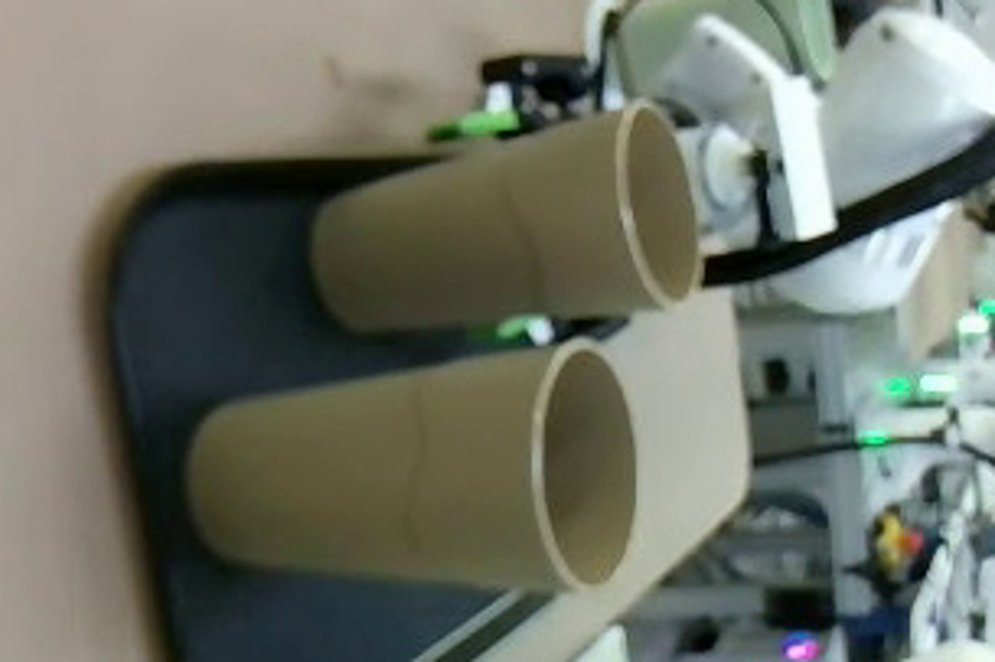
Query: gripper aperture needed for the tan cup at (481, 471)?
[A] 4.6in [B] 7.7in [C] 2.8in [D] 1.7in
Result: [C] 2.8in
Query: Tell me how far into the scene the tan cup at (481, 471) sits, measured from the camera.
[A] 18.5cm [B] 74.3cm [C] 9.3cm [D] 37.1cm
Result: [D] 37.1cm
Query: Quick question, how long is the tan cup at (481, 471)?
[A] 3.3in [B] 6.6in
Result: [B] 6.6in
